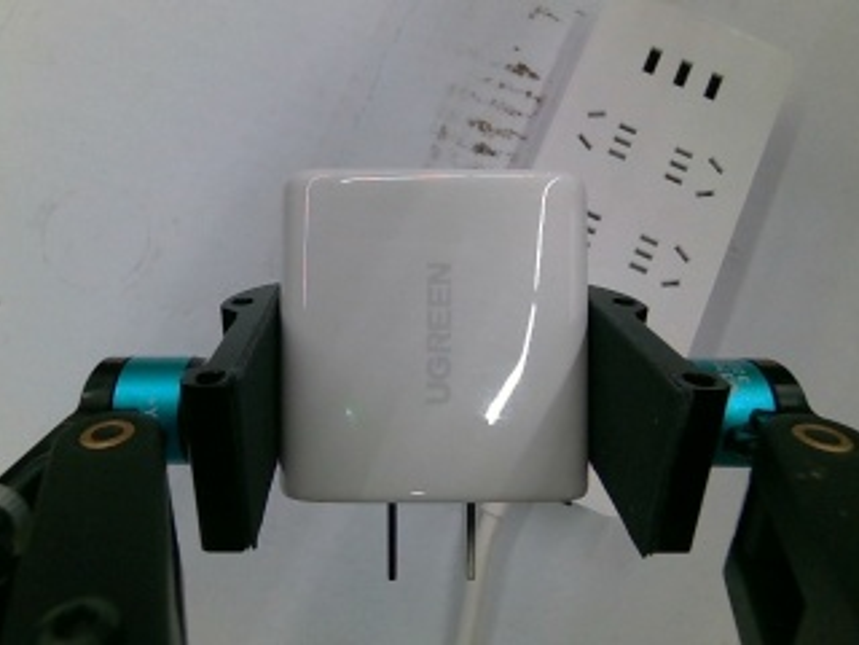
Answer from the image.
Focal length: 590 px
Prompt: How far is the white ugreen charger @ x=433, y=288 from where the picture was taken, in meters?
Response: approximately 0.078 m

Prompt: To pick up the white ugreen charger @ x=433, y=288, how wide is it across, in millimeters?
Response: approximately 41 mm

